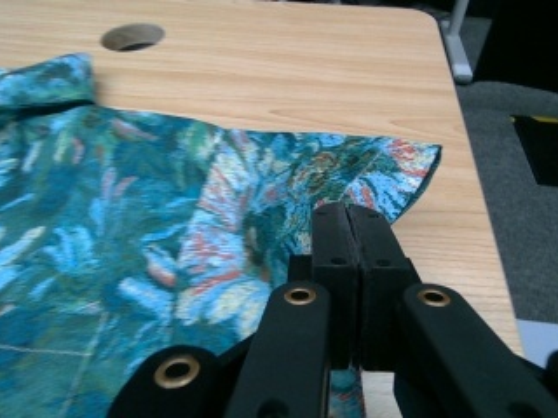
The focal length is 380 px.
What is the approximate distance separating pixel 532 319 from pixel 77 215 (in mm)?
894

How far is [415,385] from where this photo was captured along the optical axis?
67 millimetres

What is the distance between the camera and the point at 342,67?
27.3 centimetres

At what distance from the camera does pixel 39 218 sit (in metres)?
0.190

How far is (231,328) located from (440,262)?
0.309ft

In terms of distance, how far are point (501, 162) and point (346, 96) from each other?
1.028 meters

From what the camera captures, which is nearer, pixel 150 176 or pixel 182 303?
pixel 182 303

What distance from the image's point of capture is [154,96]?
257 millimetres

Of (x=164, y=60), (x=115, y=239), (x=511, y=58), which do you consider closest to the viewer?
(x=115, y=239)

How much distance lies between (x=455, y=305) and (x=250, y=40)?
0.287 m

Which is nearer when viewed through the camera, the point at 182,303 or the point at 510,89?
the point at 182,303

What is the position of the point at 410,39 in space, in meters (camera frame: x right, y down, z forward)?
(0.107, -0.138, 0.298)

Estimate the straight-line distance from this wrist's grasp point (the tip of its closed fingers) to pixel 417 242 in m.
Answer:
0.076

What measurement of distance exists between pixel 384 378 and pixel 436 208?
3.58 inches

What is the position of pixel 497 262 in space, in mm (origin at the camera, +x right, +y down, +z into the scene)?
(98, 24, 161)

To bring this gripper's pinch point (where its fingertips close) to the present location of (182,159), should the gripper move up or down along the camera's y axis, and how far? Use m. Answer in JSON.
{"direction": "up", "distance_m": 0.034}

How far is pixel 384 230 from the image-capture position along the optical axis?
0.092m

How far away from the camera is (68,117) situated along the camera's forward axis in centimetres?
21.4

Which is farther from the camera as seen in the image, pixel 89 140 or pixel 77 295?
pixel 89 140

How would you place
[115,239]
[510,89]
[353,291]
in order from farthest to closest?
[510,89]
[115,239]
[353,291]

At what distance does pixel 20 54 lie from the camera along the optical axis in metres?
0.302

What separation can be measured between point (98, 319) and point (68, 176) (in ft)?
0.284

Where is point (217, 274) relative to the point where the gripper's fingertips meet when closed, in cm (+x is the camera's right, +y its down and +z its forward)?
(-4.4, 1.8, 4.8)

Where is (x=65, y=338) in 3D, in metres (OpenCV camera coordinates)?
(-0.079, 0.049, 0.148)

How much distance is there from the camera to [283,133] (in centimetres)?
21.0

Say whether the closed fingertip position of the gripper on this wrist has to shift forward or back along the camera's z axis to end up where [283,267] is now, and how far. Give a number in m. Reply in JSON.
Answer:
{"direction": "forward", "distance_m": 0.045}

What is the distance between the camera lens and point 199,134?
20.8 centimetres
